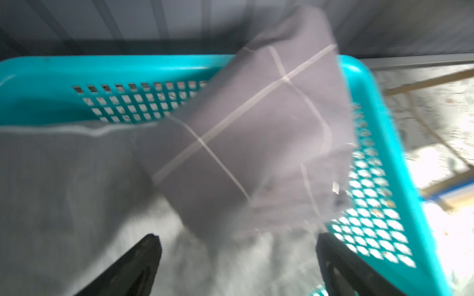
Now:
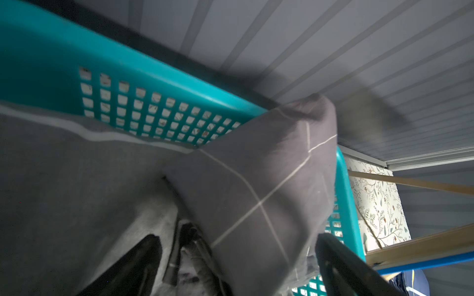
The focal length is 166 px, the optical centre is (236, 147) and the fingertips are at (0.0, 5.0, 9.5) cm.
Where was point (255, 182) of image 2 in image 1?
[195, 124]
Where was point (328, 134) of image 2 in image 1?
[315, 48]
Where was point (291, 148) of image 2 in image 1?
[246, 81]
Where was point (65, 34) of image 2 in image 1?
[49, 67]
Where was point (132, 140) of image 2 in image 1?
[125, 127]
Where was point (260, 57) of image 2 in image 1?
[233, 3]
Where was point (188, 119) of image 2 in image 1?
[181, 95]
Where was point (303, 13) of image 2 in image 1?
out of view
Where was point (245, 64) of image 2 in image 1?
[223, 18]
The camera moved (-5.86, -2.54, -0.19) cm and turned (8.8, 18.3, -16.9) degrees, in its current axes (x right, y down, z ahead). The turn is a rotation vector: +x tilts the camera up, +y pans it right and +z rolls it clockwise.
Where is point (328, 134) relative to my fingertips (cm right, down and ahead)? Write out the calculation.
Match in image 1: (315, 48)
Lens distortion: small
Corrected for the turn = (315, 48) rotated by (-8.8, -18.3, 16.9) degrees = (272, 103)
Disparity in x = 272 − 328 = -56 px
Pixels from centre = 272 − 236 = 36 px
Depth = (focal length × move right − pixels from centre × move ahead) / disparity = (166 × (-5.86) − 36 × (-0.19)) / (-56) = (-972.76 − (-6.84)) / (-56) = -965.92 / (-56) = 17.2 cm
Right of the camera ≈ 9.6 cm
Down from the camera ≈ -1.2 cm
From the fingertips = (right, down, depth) − fingertips = (9.6, -1.2, 17.2) − (0.0, 5.0, 9.5) = (9.6, -6.2, 7.7) cm
Between the fingers? no
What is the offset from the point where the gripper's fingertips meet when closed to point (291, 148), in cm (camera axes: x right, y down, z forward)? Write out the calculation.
Match in image 1: (246, 81)
Lens distortion: small
Corrected for the turn = (246, 81) rotated by (-8.8, -18.3, 16.9) degrees = (208, 106)
Disparity in x = 208 − 291 = -83 px
Pixels from centre = 208 − 236 = -28 px
Depth = (focal length × move right − pixels from centre × move ahead) / disparity = (166 × (-5.86) − (-28) × (-0.19)) / (-83) = (-972.76 − 5.32) / (-83) = -978.08 / (-83) = 11.8 cm
Right of the camera = (x − centre x) × depth / focal length = (291 − 236) × 11.8 / 166 = 3.9 cm
Down from the camera = (y − centre y) × depth / focal length = (148 − 147) × 11.8 / 166 = 0.1 cm
From the fingertips = (right, down, depth) − fingertips = (3.9, 0.1, 11.8) − (0.0, 5.0, 9.5) = (3.9, -4.9, 2.3) cm
Between the fingers? no
